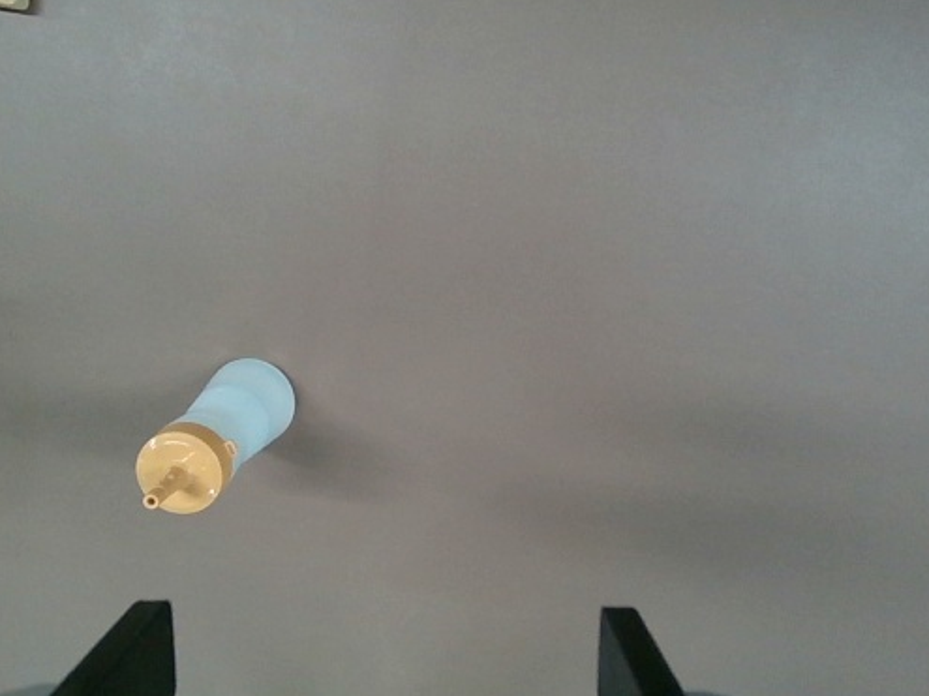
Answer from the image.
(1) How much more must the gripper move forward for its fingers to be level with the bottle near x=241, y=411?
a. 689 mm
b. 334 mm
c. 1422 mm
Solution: b. 334 mm
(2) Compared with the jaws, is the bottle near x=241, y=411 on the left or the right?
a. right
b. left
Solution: b. left
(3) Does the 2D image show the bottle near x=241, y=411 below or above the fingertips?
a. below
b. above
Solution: b. above
